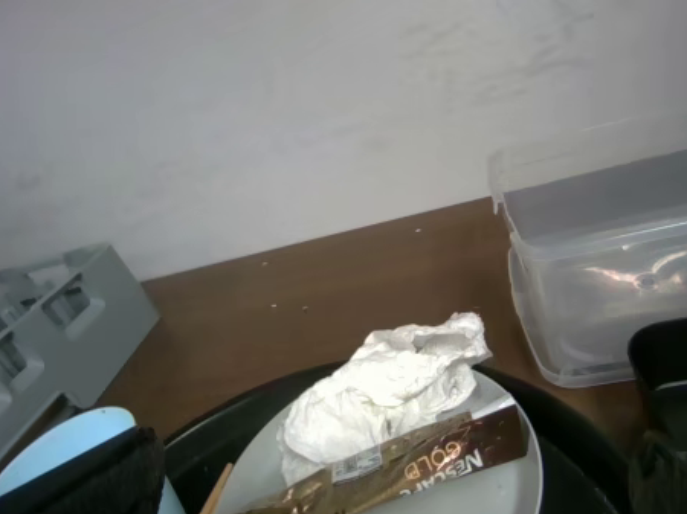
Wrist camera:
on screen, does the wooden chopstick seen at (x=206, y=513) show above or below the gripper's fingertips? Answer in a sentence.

In the picture, the wooden chopstick seen at (x=206, y=513) is below the gripper's fingertips.

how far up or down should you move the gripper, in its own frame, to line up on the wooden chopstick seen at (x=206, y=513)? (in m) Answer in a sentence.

For the arm to point straight at the wooden chopstick seen at (x=206, y=513), its up/down shift in gripper coordinates is 0.193 m down.

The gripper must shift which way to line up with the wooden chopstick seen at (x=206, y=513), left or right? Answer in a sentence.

With the gripper as reference, the wooden chopstick seen at (x=206, y=513) sits to the left.

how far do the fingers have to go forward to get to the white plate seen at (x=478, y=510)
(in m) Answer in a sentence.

For the fingertips to be even with the white plate seen at (x=478, y=510), the arm must advance 0.112 m.

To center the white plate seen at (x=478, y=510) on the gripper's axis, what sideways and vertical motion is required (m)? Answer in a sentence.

To center the white plate seen at (x=478, y=510) on the tool axis, the gripper moves 0.044 m right and 0.150 m down.

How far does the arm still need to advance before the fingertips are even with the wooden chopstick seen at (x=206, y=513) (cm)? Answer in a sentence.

The forward distance from the fingertips along the tool axis to the wooden chopstick seen at (x=206, y=513) is 14.5 cm.

